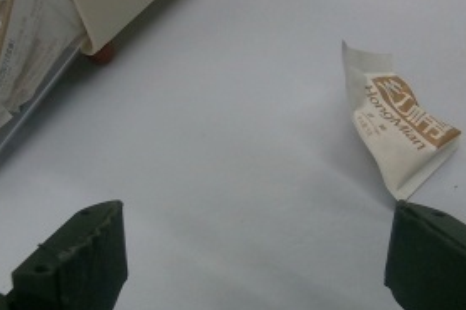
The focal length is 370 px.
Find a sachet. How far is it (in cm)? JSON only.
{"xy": [399, 133], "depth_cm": 14.6}
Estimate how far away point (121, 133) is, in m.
0.181
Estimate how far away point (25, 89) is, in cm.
17.1
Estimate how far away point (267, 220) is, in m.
0.146
